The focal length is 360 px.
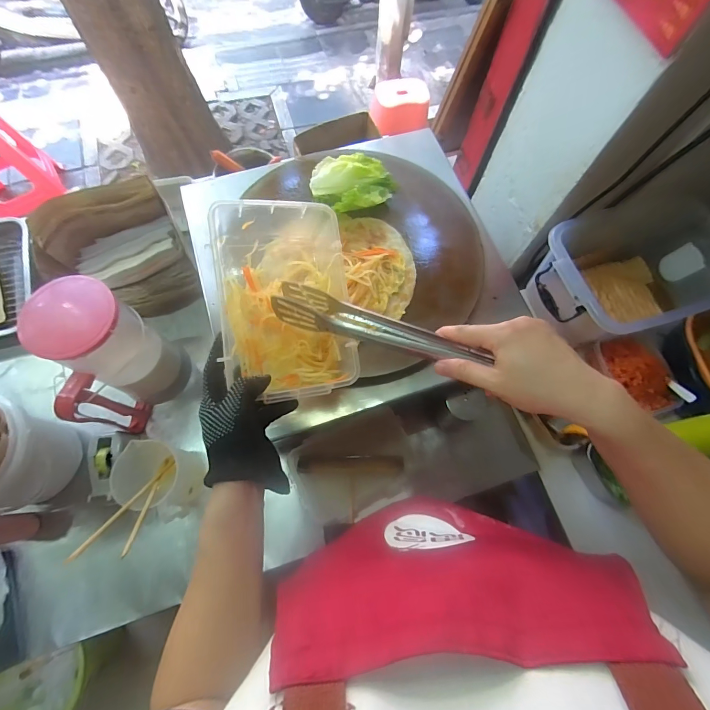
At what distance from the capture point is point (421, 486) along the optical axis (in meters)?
0.597

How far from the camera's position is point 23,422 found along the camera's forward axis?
0.519 meters

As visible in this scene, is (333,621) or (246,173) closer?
(333,621)

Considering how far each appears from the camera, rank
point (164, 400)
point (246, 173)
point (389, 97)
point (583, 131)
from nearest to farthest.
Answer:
1. point (583, 131)
2. point (246, 173)
3. point (164, 400)
4. point (389, 97)

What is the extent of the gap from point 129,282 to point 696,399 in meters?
1.000

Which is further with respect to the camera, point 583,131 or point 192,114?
point 192,114

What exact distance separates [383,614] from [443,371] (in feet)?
0.632

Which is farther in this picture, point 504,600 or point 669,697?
point 504,600

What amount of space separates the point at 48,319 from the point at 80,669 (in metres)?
1.094

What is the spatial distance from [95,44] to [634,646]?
2399mm

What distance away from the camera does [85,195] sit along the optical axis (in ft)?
1.746

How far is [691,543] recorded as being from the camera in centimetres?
28.2

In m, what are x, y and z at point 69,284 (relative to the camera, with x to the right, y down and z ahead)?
(-0.363, -0.090, 0.464)

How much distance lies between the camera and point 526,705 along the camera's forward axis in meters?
0.184

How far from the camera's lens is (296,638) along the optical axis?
0.221m

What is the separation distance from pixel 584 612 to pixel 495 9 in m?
0.927

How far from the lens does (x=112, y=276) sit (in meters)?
0.585

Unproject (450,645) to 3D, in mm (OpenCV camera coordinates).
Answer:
(53, 163, 204)

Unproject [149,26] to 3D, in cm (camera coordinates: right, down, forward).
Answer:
(-87.4, -140.0, 155.2)

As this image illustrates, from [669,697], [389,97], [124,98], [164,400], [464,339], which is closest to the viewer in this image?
[669,697]

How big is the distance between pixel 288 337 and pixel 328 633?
28.4cm

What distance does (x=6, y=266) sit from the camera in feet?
2.524

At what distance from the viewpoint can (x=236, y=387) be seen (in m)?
0.338
